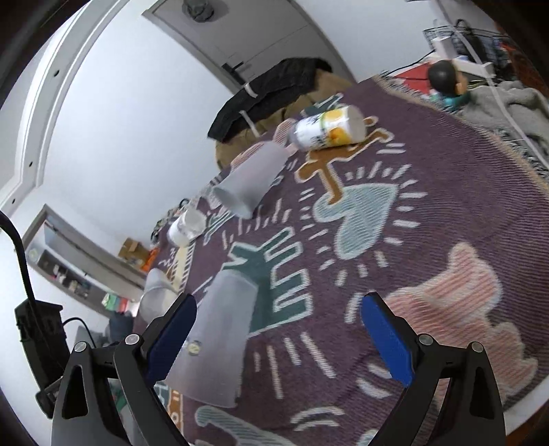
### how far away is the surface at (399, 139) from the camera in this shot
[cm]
about 24.8 centimetres

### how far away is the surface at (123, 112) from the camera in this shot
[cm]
about 122.8 centimetres

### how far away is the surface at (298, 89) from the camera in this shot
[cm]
about 51.8 centimetres

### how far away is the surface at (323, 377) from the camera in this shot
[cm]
about 15.5 centimetres

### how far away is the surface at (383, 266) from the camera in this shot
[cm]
about 17.9 centimetres

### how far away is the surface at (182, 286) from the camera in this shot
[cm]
about 41.3 centimetres

